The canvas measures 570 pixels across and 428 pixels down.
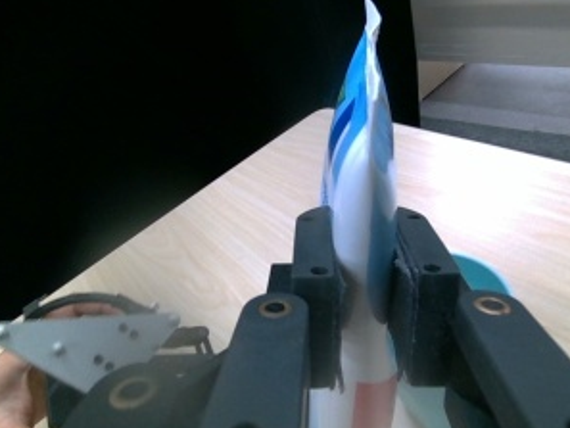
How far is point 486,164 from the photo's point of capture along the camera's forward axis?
461mm

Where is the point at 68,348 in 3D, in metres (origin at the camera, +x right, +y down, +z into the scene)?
(-0.117, 0.073, 0.236)

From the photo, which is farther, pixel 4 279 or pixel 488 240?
pixel 4 279

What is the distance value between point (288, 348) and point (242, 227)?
18.83 inches

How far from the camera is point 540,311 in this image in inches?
12.11

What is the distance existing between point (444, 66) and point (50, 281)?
1815 millimetres

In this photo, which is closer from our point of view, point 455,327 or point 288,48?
point 455,327

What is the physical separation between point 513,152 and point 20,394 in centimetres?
50.2

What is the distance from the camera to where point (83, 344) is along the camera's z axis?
0.240 meters

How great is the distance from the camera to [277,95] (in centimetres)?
148.2

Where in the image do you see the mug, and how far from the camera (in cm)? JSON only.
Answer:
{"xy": [480, 275], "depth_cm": 24.3}

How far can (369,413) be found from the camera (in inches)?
3.98

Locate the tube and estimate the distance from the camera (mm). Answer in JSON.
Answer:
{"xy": [357, 179], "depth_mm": 81}

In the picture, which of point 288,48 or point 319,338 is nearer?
point 319,338

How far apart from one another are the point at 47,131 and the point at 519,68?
1908mm

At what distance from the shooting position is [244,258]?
49.0 cm

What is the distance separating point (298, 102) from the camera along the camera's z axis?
155.1 cm

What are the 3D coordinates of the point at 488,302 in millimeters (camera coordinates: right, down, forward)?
(36, 16, 72)

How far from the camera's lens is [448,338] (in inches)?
3.04
